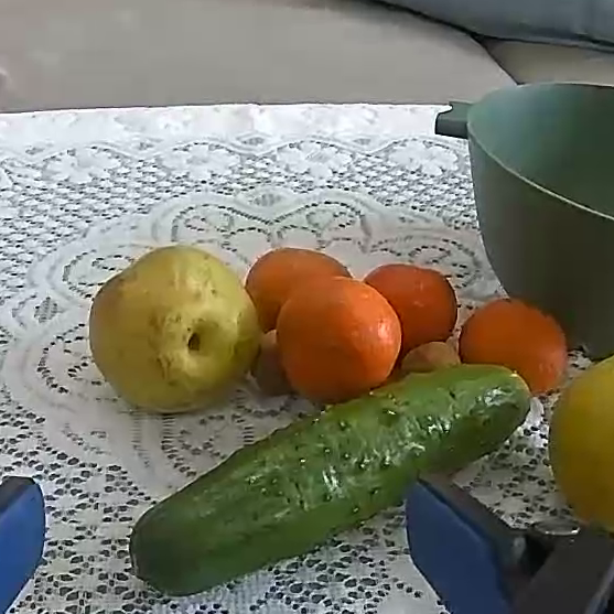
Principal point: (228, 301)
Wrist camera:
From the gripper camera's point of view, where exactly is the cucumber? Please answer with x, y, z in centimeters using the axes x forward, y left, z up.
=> [25.1, -3.6, -5.3]
